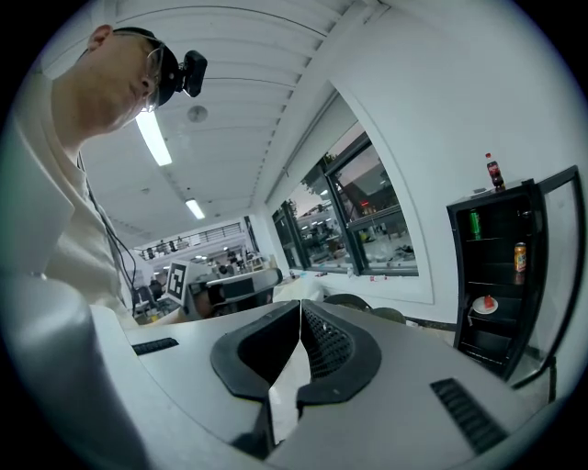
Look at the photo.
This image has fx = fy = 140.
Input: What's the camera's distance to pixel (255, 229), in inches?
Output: roughly 156.1 inches
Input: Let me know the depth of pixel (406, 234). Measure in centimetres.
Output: roughly 123.2 centimetres
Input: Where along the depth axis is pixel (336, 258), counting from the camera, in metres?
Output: roughly 2.200 metres
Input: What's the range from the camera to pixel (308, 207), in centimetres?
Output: roughly 239.6 centimetres
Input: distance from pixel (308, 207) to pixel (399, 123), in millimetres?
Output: roughly 1818 millimetres
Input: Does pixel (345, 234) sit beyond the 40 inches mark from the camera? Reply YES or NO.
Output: YES
